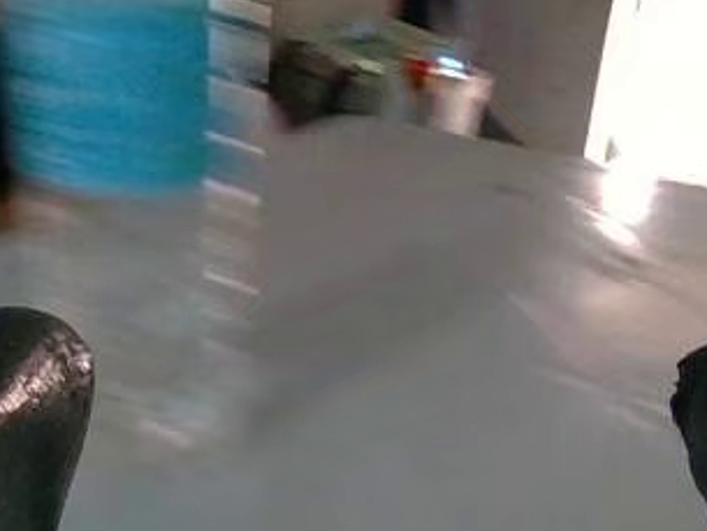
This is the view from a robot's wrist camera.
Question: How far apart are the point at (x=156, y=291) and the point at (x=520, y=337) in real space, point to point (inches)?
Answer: 7.9

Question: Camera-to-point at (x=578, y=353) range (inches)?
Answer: 15.9

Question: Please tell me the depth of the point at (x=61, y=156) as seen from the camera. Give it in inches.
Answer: 9.5

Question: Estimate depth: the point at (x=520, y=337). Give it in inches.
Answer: 16.3

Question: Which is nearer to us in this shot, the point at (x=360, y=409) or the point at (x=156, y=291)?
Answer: point at (x=156, y=291)

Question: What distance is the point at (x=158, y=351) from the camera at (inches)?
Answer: 10.6

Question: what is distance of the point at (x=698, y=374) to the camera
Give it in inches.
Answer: 4.0

